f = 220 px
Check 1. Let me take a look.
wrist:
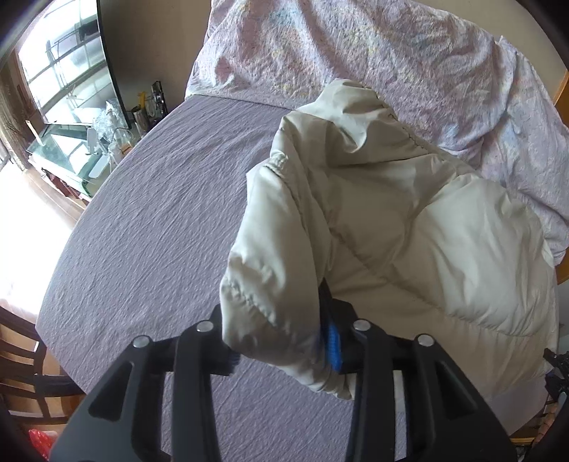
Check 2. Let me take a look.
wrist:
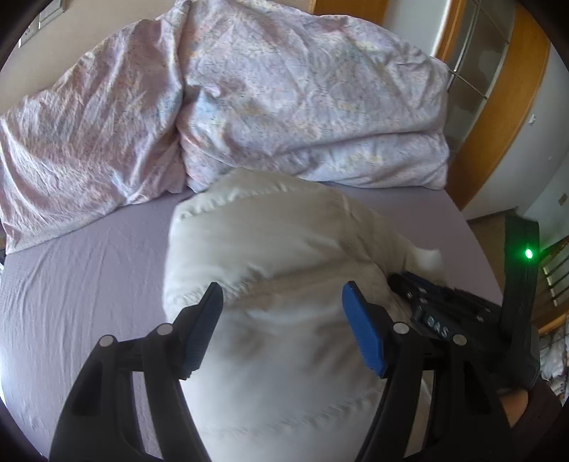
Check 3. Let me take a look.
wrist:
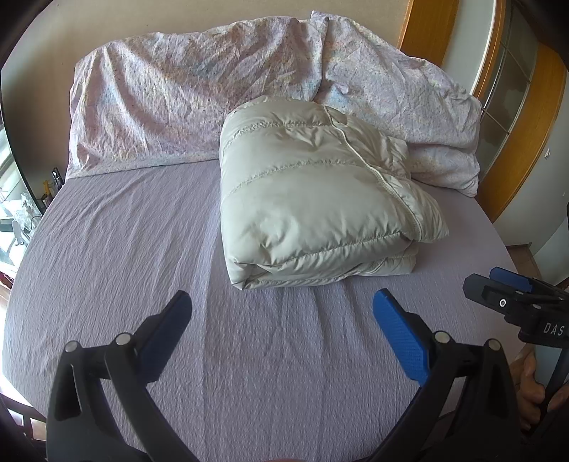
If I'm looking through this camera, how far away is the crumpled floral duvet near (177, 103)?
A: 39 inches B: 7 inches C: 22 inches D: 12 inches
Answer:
D
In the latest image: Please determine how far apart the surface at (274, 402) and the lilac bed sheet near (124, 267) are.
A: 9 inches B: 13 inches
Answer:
A
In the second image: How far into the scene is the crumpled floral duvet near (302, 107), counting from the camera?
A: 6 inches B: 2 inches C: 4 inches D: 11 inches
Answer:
D
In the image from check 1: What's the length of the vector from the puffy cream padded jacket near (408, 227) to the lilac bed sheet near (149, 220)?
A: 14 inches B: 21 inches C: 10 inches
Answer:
C
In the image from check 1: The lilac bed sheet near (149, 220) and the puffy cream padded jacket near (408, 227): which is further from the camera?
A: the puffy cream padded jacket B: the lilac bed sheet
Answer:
B
